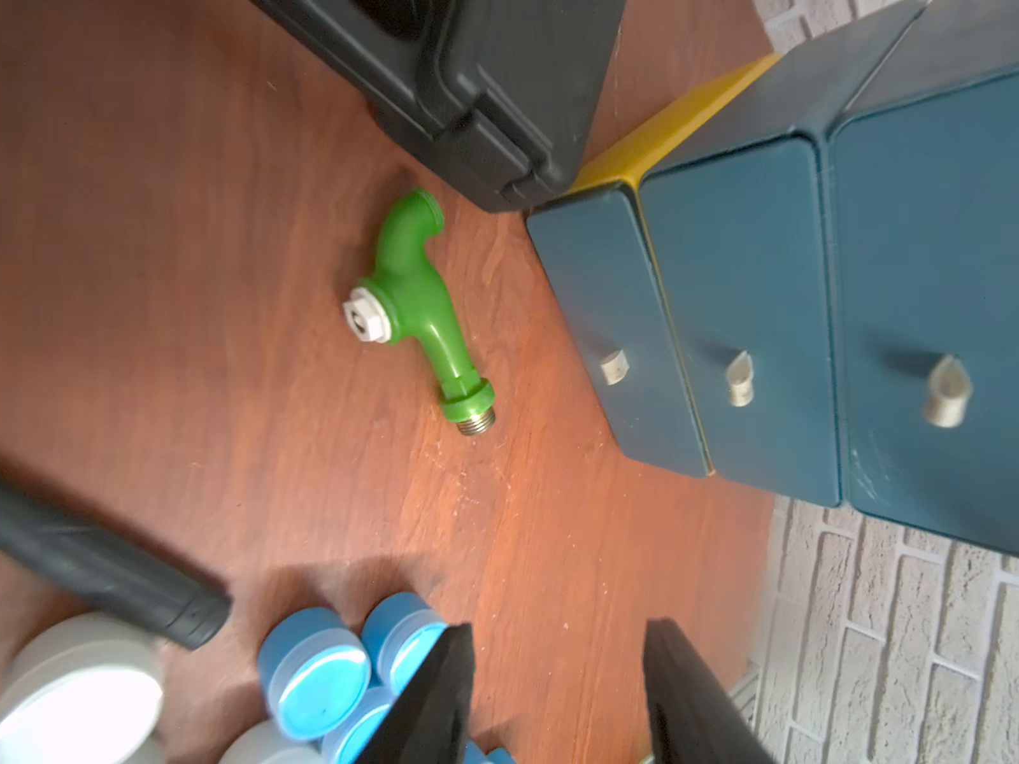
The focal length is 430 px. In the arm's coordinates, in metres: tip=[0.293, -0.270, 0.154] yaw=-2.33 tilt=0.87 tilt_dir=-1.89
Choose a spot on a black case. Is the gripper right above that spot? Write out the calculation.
Black case: pixel (477, 75)
Going straight down, the gripper lands at: (333, 486)
Offset right in the image ≈ 0.031 m
Offset up in the image ≈ 0.143 m
Image right, in the arm's axes = (cos(yaw), sin(yaw)) = (cos(-2.33), sin(-2.33)) = (-0.688, -0.725)
Image up, in the arm's axes = (-sin(yaw), cos(yaw)) = (0.725, -0.688)
Move = offset right × image right + offset up × image up = 0.031 × (-0.688, -0.725) + 0.143 × (0.725, -0.688) = (0.082, -0.121) m
Target = tip + move = (0.293, -0.270) + (0.082, -0.121) = (0.375, -0.391) m
Distance to move = √(0.082² + (-0.121)²) = 0.146 m
Lined up (within 0.02 m)? 0.146 ≥ 0.02, so no
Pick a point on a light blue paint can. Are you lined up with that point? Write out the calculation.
Light blue paint can: pixel (315, 672)
Going straight down, the gripper lands at: (333, 486)
Offset right in the image ≈ -0.021 m
Offset up in the image ≈ -0.055 m
Image right, in the arm's axes = (cos(yaw), sin(yaw)) = (cos(-2.33), sin(-2.33)) = (-0.688, -0.725)
Image up, in the arm's axes = (-sin(yaw), cos(yaw)) = (0.725, -0.688)
Move = offset right × image right + offset up × image up = -0.021 × (-0.688, -0.725) + (-0.055) × (0.725, -0.688) = (-0.025, 0.053) m
Target = tip + move = (0.293, -0.270) + (-0.025, 0.053) = (0.268, -0.217) m
Distance to move = √((-0.025)² + 0.053²) = 0.059 m
Lined up (within 0.02 m)? 0.059 ≥ 0.02, so no
